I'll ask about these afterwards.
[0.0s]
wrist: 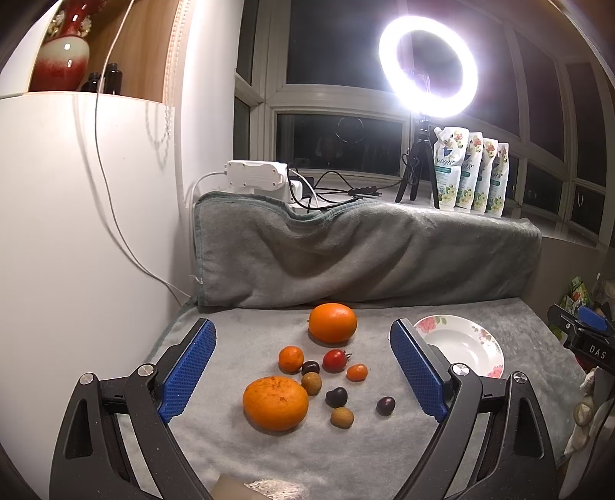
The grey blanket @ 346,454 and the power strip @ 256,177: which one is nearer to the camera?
the grey blanket

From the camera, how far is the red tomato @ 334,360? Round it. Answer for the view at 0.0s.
approximately 30 centimetres

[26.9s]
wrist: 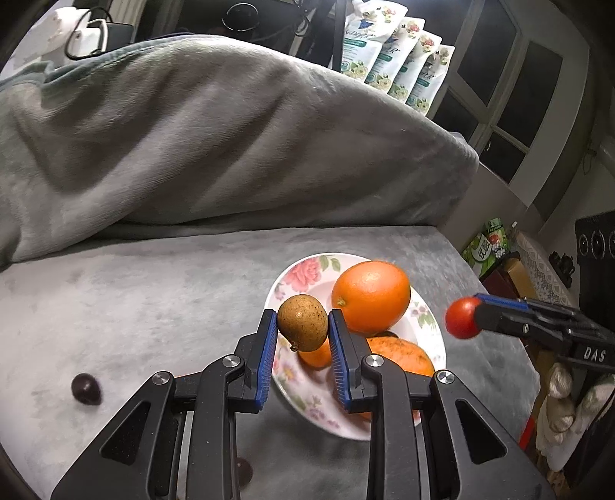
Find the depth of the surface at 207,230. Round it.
approximately 25 centimetres

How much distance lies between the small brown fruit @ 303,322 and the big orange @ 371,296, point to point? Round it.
approximately 9 centimetres

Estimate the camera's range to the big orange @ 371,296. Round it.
approximately 18 centimetres

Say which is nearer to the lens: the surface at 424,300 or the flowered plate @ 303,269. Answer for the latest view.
the flowered plate @ 303,269

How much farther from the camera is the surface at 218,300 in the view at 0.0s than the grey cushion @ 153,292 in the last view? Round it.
23 centimetres

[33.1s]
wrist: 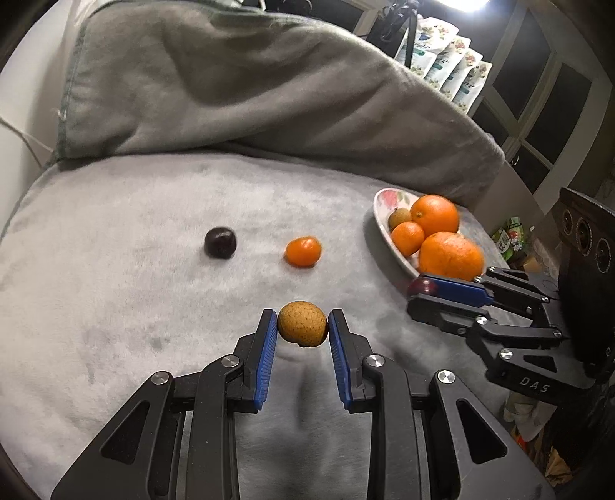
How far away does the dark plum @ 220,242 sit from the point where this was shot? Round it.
approximately 16 centimetres

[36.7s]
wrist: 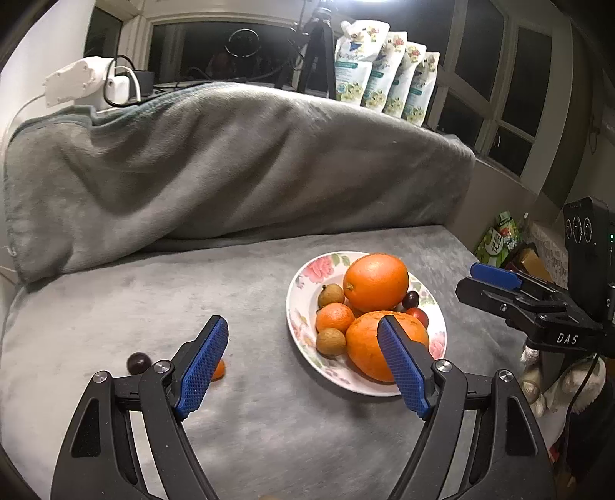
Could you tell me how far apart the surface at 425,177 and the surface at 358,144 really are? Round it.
approximately 17 centimetres

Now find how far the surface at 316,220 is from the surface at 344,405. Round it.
approximately 25 centimetres

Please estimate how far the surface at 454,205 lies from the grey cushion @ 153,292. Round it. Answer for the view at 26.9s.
approximately 55 centimetres

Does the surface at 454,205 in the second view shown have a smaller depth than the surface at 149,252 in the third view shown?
no

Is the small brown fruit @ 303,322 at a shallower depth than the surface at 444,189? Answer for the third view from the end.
yes

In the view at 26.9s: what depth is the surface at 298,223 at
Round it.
approximately 30 centimetres

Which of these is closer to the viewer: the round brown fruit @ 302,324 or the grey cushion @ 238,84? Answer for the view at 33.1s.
the round brown fruit

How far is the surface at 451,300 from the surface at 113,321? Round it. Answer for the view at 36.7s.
approximately 44 centimetres

